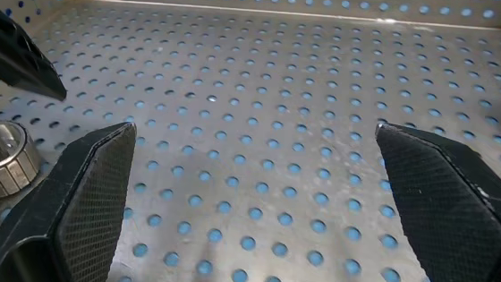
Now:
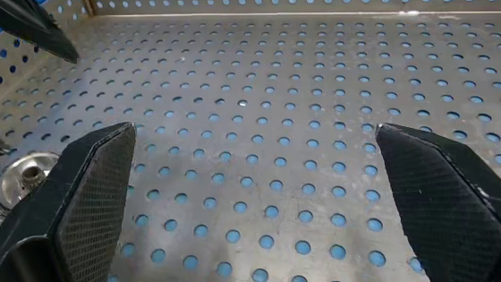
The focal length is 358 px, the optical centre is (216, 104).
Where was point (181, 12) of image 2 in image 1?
[165, 1]
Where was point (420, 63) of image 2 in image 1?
[388, 72]
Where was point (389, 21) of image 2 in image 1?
[366, 27]
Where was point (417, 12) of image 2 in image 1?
[394, 21]
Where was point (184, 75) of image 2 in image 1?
[161, 67]
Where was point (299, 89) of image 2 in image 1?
[268, 88]
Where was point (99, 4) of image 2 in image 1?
out of view
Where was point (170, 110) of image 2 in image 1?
[141, 100]
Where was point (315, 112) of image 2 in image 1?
[280, 113]
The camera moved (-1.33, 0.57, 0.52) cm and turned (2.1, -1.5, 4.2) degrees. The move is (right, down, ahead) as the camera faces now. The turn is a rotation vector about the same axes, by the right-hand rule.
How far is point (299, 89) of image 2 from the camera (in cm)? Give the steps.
Same point in image 1: (268, 88)
Lens distortion: small
Corrected for the turn = (268, 88) rotated by (-2.1, 1.5, -4.2) degrees = (277, 97)
Parallax in x = 277 - 299 = -22 px
Pixels from centre = 277 - 216 = 61 px
Depth = (focal length · move right - pixels from centre · move ahead) / parallax = (358 · (-1.33) - 61 · 0.52) / (-22) = (-476.14 - 31.72) / (-22) = -507.86 / (-22) = 23.1 cm
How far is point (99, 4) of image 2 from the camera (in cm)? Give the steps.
Same point in image 1: out of view, so can't triangulate
Depth by eye ≈ 35.4 cm
